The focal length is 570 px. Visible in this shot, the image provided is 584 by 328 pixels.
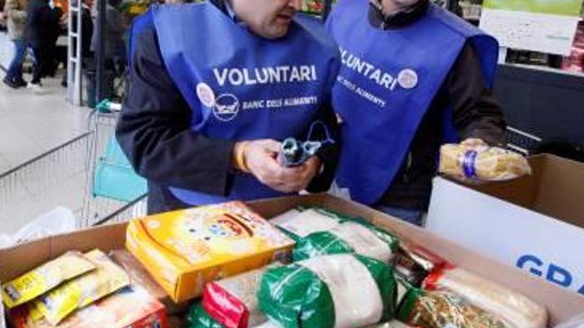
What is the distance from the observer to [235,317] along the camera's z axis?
81cm

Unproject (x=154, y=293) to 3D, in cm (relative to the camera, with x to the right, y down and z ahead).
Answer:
(-21, 20, 86)

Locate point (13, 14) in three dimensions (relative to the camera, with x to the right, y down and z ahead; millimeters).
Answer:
(-4558, -2438, 9021)

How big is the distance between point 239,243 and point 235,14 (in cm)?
59

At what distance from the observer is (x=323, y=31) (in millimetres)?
1472

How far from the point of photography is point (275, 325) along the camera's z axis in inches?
31.7

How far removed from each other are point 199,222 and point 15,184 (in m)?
1.11

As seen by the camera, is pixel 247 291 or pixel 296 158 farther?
pixel 296 158

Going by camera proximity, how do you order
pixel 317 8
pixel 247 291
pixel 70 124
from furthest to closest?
pixel 70 124 → pixel 317 8 → pixel 247 291

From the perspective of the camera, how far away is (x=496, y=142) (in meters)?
1.39

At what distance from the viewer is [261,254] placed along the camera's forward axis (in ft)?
3.03

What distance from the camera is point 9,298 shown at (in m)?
0.82

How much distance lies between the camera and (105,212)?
3219 millimetres

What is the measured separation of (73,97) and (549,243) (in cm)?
753

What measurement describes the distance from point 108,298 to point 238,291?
20cm

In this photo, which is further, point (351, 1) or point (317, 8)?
point (317, 8)

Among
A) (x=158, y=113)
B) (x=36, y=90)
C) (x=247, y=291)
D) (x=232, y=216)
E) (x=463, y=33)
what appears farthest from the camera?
(x=36, y=90)

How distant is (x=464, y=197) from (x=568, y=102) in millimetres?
3201

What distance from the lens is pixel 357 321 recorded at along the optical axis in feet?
2.61

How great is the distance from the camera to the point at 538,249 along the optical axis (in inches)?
47.7

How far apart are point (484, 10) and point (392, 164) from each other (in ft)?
10.9

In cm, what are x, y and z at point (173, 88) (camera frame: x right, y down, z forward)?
(-26, -17, 124)
